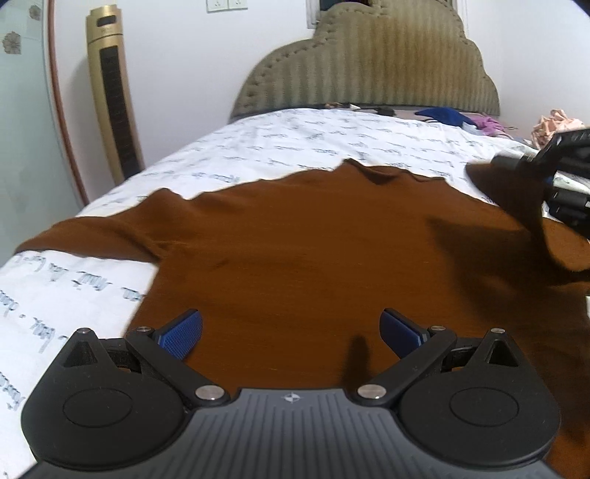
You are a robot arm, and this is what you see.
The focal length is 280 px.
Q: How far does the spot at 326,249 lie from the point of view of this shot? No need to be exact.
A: 9 inches
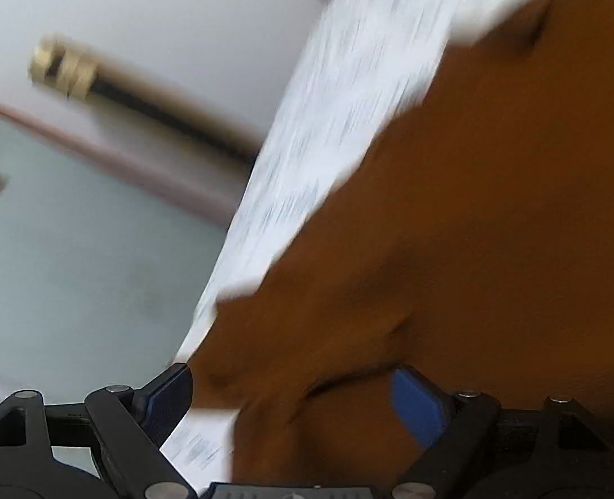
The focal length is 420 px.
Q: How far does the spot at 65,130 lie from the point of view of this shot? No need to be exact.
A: 43 inches
